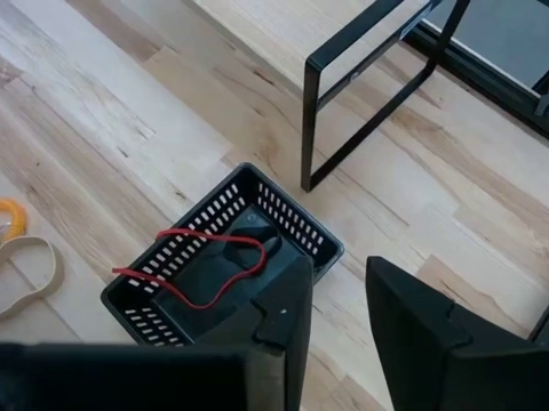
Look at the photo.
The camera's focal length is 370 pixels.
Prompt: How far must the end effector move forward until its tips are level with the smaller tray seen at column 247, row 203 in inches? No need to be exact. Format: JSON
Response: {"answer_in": 9}

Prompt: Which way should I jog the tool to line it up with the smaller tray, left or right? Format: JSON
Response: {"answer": "left"}

